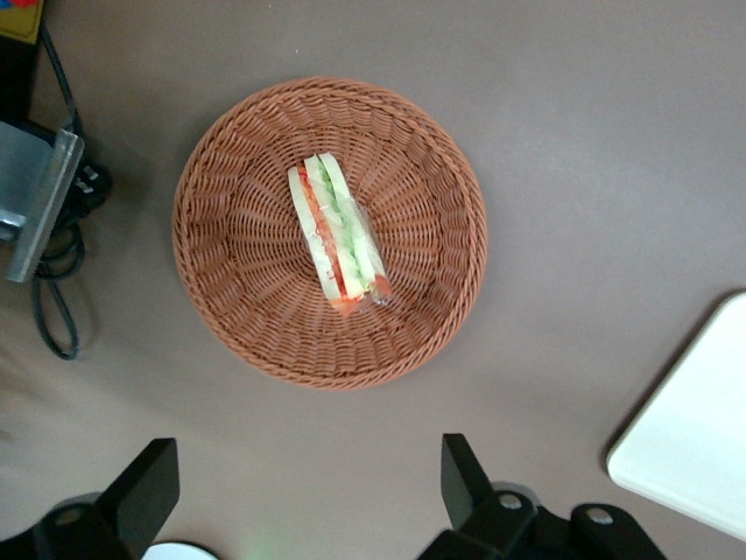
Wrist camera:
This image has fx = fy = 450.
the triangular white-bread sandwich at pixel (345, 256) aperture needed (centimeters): 5.2
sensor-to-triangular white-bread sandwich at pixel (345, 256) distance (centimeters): 35.9
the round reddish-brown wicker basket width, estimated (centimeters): 29.0
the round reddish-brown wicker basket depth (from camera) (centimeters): 47.4
